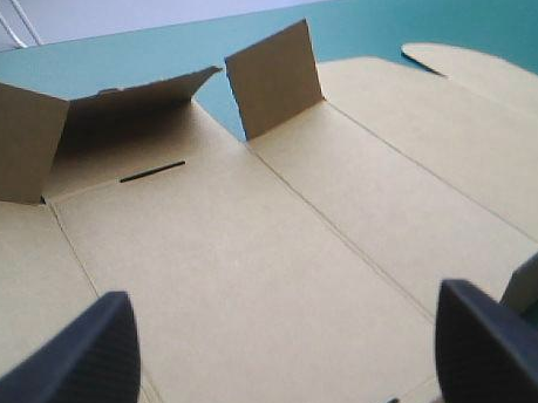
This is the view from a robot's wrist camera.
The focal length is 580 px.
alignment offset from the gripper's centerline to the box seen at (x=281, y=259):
right 0.3 centimeters, down 13.6 centimeters
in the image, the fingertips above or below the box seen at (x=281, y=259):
below
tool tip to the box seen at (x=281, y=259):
30.4 centimeters
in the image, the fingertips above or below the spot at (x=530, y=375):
above
